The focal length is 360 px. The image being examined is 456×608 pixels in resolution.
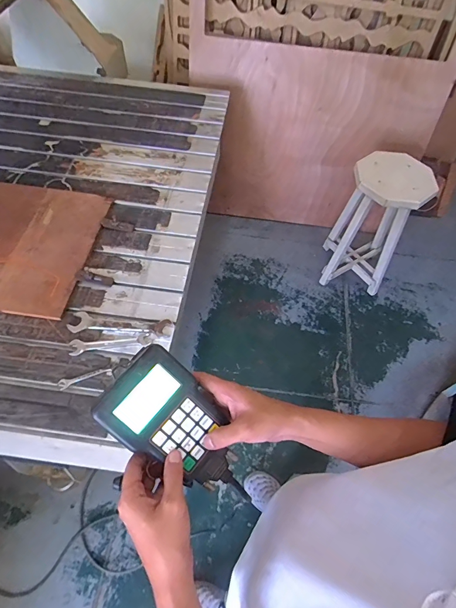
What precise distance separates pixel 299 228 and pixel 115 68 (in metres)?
1.206

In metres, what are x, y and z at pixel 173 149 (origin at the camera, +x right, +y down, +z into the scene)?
(-0.195, -0.558, 1.282)

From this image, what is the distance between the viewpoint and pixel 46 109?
1.372 m

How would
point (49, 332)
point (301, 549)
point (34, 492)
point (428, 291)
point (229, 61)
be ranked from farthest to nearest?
point (428, 291), point (229, 61), point (34, 492), point (49, 332), point (301, 549)

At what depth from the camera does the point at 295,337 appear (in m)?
1.749

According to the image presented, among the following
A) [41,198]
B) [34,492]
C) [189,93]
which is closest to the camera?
[41,198]

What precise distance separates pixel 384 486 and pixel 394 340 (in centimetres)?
155.6

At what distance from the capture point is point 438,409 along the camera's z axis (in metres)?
1.564

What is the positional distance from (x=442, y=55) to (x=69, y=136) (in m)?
1.755

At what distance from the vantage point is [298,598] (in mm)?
324

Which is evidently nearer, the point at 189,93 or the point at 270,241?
the point at 189,93

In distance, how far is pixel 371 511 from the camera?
0.327m

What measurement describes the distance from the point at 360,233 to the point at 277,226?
0.524m

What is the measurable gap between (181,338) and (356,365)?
0.829 m

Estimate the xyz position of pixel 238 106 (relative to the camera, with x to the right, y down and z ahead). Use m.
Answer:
(0.054, -0.980, 1.765)

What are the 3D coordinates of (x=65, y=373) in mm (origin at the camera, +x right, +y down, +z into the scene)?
(-376, 162, 825)

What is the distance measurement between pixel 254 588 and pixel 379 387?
1.399 metres

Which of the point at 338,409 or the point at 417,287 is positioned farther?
the point at 417,287

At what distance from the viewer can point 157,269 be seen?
99.6cm

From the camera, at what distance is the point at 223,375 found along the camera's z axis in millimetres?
1626

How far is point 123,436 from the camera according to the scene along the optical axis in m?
0.394

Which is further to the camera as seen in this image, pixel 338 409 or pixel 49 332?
pixel 338 409

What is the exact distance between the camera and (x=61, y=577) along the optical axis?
3.999ft
